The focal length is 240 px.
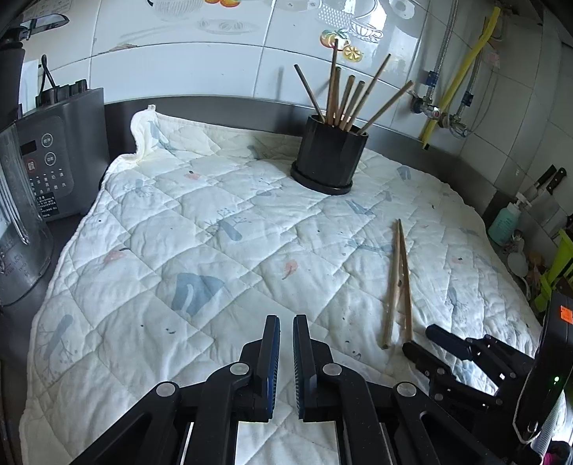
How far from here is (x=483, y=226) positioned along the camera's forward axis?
1.528ft

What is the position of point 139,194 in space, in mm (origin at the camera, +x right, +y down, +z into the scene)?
(-202, -58, 288)

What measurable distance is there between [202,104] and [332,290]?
37.7 centimetres

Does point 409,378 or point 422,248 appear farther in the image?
point 422,248

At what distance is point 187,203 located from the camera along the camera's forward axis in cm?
29.3

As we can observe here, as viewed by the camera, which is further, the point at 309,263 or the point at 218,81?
the point at 218,81

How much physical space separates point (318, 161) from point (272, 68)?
21.5 centimetres

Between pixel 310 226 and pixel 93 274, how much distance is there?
259mm

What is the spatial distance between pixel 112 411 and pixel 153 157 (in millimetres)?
391

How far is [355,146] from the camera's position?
1.159 feet

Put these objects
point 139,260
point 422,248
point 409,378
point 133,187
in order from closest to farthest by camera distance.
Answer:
1. point 409,378
2. point 139,260
3. point 133,187
4. point 422,248

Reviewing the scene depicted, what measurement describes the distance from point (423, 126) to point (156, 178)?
0.636 metres

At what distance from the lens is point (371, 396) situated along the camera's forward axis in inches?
2.50

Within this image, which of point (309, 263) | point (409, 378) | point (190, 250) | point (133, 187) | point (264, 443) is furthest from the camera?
point (133, 187)

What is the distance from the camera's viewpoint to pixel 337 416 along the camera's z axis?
0.061m

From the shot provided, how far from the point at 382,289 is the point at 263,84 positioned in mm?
409

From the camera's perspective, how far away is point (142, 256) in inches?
8.25

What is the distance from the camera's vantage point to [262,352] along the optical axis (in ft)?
0.284

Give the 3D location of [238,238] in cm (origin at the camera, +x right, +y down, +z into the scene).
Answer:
(-5.2, 0.6, 26.1)

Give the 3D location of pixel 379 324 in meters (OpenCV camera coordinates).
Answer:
(0.090, 0.087, 0.207)

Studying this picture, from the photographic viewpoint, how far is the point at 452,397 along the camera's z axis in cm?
11.6

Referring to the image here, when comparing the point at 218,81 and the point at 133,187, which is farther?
the point at 218,81

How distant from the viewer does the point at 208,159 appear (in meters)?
0.403
